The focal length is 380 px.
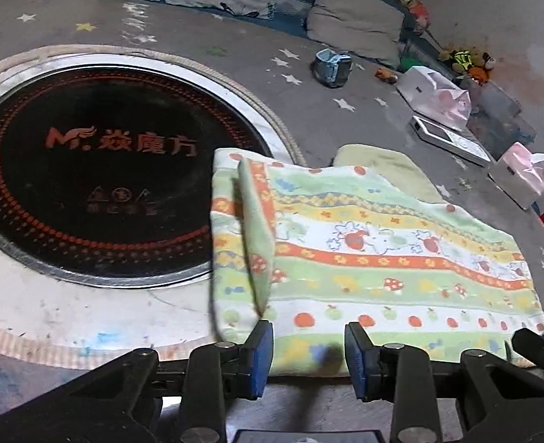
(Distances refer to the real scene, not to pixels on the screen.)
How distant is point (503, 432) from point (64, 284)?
7.29 inches

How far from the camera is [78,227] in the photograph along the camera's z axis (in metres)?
0.190

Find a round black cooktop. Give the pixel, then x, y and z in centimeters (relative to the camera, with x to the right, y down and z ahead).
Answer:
[96, 183], at (-11.1, -2.5, 21.6)

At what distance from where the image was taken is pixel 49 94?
0.829ft

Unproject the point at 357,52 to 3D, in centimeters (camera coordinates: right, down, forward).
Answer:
(45.4, -94.3, 188.4)

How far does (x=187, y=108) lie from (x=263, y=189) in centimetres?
12.7

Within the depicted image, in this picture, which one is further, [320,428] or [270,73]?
[270,73]

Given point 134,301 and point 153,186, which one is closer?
point 134,301

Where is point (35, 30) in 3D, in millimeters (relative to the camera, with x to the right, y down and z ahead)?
(-261, -207, 303)

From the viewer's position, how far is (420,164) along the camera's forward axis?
415mm

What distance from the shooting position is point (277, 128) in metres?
0.336

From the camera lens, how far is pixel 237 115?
1.081 feet

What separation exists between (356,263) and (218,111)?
18.9cm

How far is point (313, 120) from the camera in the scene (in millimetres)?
373

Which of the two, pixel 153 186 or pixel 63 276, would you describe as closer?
pixel 63 276

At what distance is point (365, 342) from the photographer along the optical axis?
0.374ft

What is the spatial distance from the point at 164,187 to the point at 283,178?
8.1cm

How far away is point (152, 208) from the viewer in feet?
0.724
